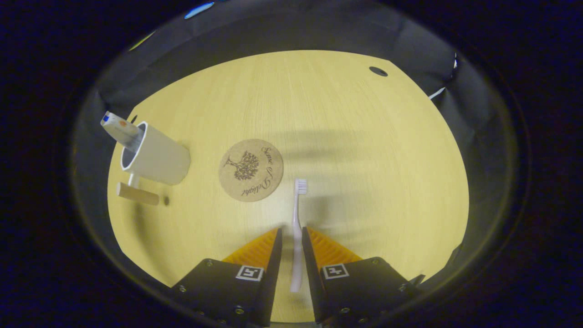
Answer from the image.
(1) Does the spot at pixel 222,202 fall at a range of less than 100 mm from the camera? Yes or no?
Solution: No
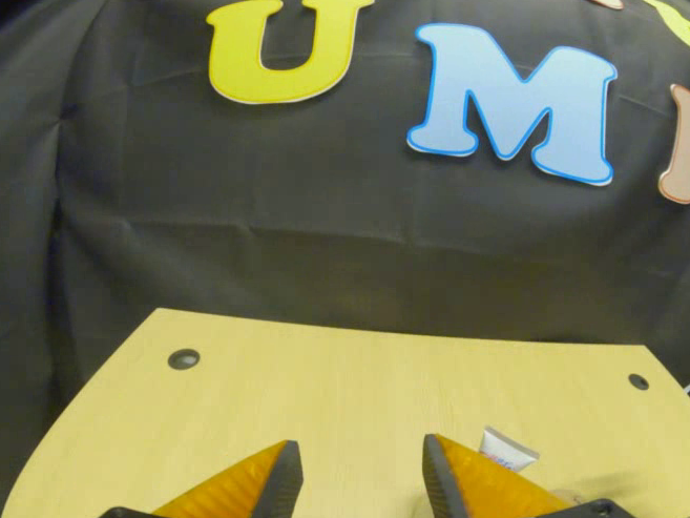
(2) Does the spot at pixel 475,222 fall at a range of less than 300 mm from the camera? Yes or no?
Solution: No
